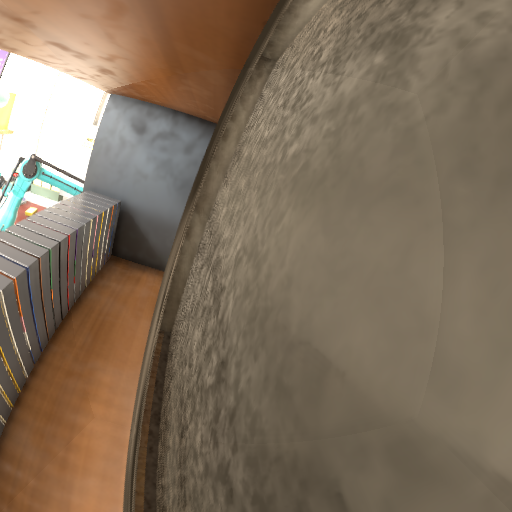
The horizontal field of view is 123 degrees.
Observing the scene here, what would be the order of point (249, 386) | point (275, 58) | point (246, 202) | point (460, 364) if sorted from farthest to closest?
point (275, 58), point (246, 202), point (249, 386), point (460, 364)

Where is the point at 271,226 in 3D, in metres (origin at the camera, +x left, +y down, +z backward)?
(-0.024, -0.046, -0.367)

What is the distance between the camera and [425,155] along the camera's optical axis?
0.121 m

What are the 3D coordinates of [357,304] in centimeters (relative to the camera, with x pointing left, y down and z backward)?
(-7.0, 3.3, -15.2)

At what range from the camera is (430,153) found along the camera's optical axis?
0.117m

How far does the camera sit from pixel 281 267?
11.36 inches

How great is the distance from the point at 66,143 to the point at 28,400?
5.859 ft

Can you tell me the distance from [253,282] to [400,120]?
0.293 m

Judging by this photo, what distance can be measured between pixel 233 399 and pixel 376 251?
27.5cm

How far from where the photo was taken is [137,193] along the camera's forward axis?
357 millimetres

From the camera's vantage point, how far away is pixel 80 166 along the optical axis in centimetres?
115.8

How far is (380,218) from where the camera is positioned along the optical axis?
0.154 metres

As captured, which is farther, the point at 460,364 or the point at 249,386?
the point at 249,386

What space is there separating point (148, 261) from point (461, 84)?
1.589ft

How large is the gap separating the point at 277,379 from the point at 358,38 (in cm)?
48.9

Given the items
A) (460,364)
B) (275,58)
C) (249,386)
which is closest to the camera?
(460,364)

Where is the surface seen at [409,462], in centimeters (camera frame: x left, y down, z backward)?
(-7.6, 10.2, -6.8)

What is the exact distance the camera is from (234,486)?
0.646 feet

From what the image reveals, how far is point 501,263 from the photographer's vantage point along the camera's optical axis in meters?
0.065

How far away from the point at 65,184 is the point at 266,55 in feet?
4.843

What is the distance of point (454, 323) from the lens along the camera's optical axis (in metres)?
0.082

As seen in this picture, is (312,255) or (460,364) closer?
(460,364)

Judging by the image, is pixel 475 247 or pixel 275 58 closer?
pixel 475 247
